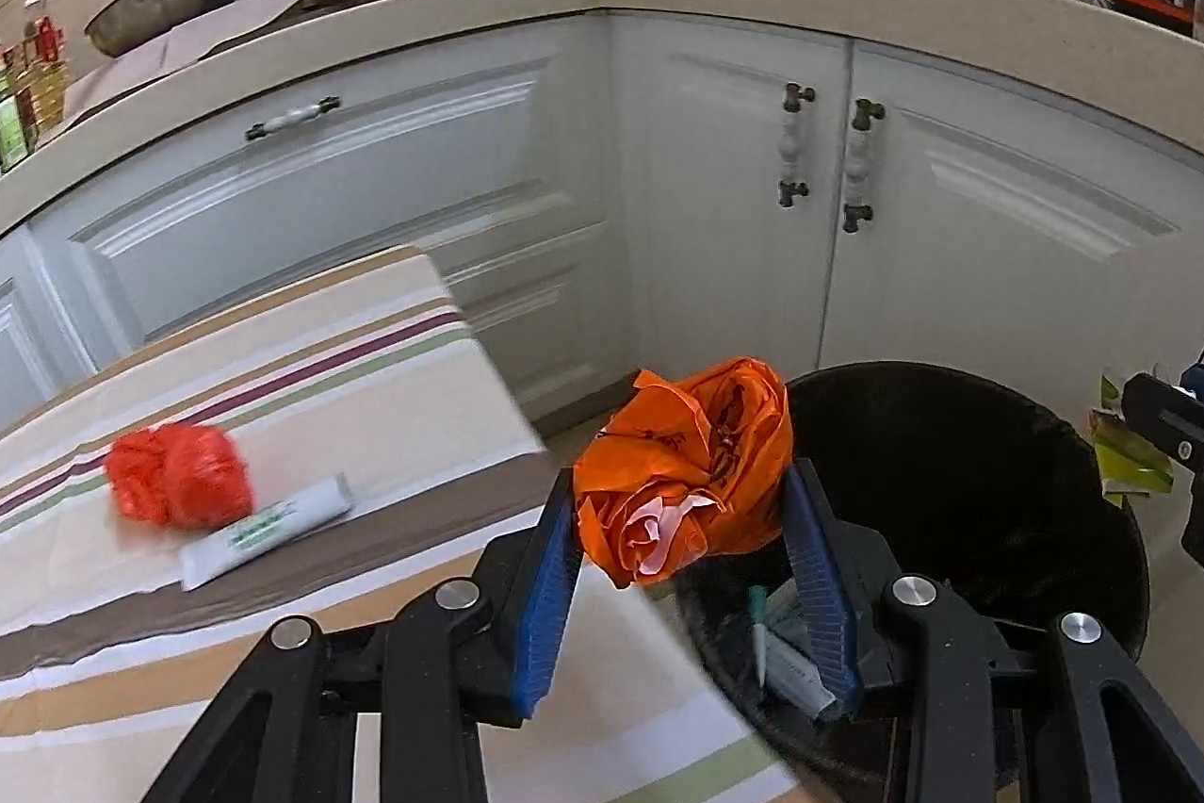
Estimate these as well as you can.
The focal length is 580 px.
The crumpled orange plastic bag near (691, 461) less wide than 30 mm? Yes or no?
No.

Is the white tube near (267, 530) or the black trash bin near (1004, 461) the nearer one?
white tube

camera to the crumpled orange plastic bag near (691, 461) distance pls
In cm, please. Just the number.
10.8

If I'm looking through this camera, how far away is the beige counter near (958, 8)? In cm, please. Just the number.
30.1

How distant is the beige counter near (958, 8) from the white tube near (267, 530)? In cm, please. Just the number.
46.7

